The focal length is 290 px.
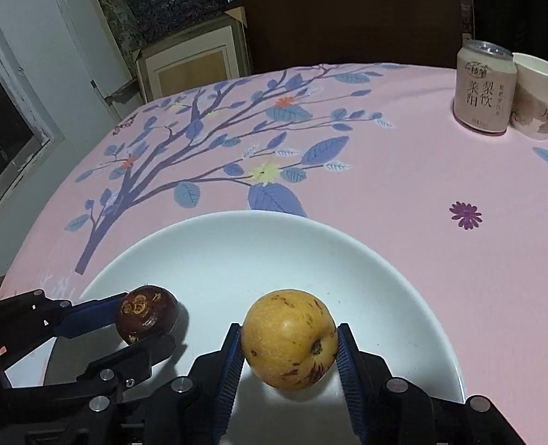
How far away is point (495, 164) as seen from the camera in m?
0.198

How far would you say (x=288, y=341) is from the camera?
100mm

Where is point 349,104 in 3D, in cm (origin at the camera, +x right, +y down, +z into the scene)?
(8.5, -14.0, 30.6)

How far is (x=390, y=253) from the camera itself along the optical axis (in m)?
0.174

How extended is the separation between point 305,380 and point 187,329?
9.6 centimetres

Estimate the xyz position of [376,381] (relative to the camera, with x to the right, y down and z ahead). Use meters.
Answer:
(0.032, 0.049, 0.074)

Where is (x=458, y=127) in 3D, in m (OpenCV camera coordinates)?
(0.189, -0.107, 0.242)

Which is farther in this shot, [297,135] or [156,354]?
[297,135]

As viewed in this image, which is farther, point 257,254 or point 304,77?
point 304,77

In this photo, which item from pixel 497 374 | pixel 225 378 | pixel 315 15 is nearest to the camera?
pixel 225 378

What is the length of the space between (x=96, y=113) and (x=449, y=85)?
146.5 cm

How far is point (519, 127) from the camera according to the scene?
215 millimetres

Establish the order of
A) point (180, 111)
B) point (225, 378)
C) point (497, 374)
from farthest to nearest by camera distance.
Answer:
point (180, 111)
point (497, 374)
point (225, 378)

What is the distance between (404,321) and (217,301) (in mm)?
112

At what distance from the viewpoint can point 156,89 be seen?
1269 mm

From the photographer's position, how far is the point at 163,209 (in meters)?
0.267

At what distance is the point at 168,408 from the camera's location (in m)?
0.060

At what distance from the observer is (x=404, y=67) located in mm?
349

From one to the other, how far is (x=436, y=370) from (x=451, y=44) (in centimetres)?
113.1

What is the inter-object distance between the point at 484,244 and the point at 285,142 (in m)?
0.207

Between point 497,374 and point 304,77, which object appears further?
point 304,77

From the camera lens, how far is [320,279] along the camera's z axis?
0.155 metres

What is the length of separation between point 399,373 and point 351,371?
0.048 meters
